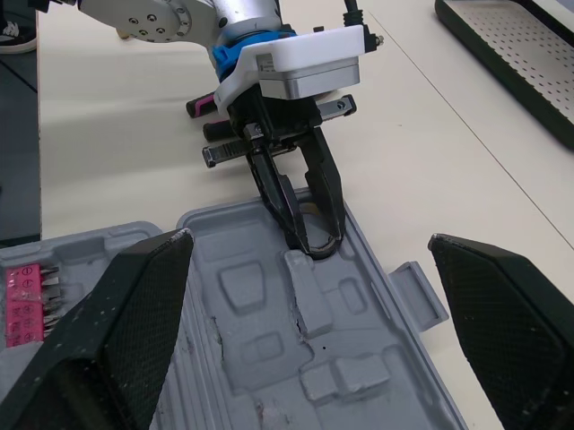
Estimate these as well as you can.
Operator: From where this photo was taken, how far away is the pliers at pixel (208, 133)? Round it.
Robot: 28 centimeters from the camera.
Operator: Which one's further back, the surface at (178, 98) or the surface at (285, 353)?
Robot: My answer is the surface at (178, 98).
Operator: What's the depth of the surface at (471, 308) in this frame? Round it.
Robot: Estimated at 8 centimeters.
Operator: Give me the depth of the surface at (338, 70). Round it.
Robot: Approximately 16 centimeters.
